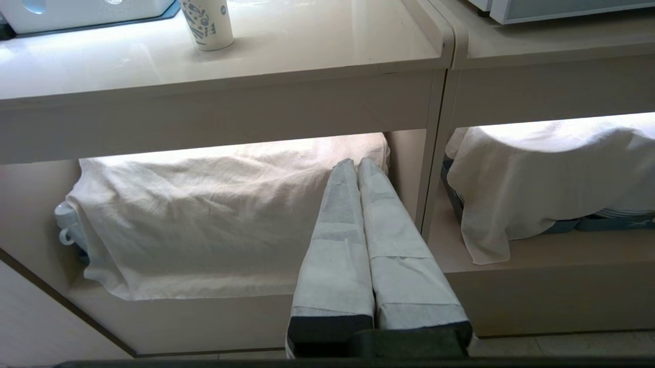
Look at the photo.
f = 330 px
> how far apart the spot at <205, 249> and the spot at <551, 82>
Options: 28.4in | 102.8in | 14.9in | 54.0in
28.4in
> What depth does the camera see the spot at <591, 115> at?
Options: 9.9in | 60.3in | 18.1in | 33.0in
18.1in
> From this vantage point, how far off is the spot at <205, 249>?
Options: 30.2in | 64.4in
30.2in
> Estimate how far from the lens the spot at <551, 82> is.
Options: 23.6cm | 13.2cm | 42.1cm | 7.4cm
42.1cm
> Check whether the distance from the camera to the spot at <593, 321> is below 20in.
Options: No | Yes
No
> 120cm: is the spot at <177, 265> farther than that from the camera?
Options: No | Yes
No
